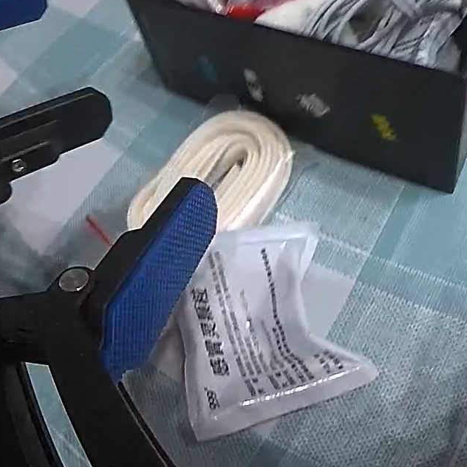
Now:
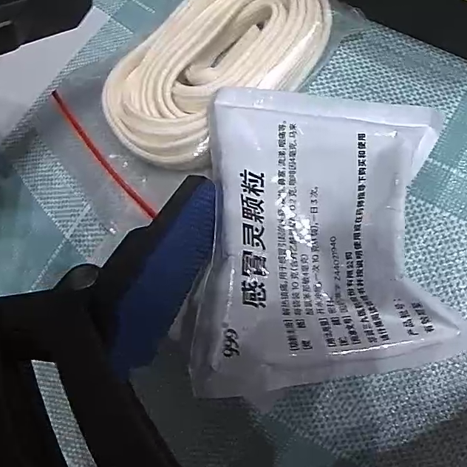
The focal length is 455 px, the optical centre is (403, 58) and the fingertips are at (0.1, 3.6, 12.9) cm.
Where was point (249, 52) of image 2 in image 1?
[234, 185]
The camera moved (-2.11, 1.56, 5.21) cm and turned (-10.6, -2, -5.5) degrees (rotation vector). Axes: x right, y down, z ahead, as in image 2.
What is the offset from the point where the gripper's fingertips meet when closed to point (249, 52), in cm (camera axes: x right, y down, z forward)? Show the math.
Same point in image 1: (234, 185)
Lens distortion: too large to triangulate
Depth by eye ~ 13.8 cm
Right of the camera ~ -4.9 cm
Down from the camera ~ -0.2 cm
Offset = (right, down, depth) - fingertips = (-4.9, -0.2, 13.8) - (0.1, 3.6, 12.9) = (-5.0, -3.8, 0.9) cm
Between the fingers? no
